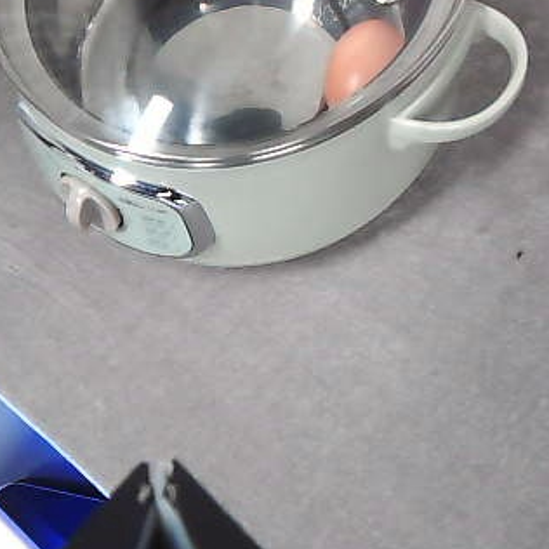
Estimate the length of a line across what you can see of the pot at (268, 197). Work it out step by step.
Real span: about 23.0 cm
Edge pixels: (16, 92), (520, 92)
Apparent span = 520 - 16 = 504 px
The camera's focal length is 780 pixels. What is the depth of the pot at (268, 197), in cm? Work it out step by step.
Distance from the camera = focal length * real span / apparent span = 780 * 23.0 / 504 = 35.6 cm
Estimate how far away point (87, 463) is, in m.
0.46
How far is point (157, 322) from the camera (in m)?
0.48
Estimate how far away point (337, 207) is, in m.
0.40
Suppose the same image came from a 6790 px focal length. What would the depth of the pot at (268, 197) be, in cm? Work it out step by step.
Distance from the camera = focal length * real span / apparent span = 6790 * 23.0 / 504 = 309.9 cm
